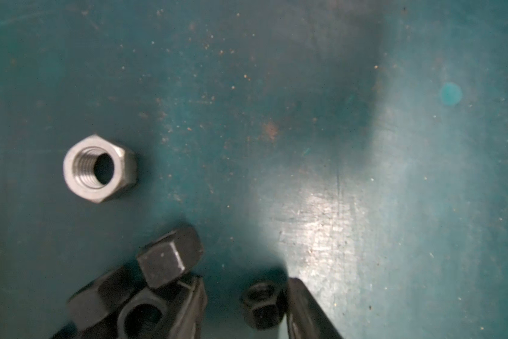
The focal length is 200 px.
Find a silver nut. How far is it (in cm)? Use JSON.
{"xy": [82, 182], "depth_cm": 8.2}
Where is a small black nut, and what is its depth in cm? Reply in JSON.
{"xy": [101, 298], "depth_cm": 7.4}
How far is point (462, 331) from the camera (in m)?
0.10
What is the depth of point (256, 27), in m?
0.10
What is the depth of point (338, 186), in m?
0.10
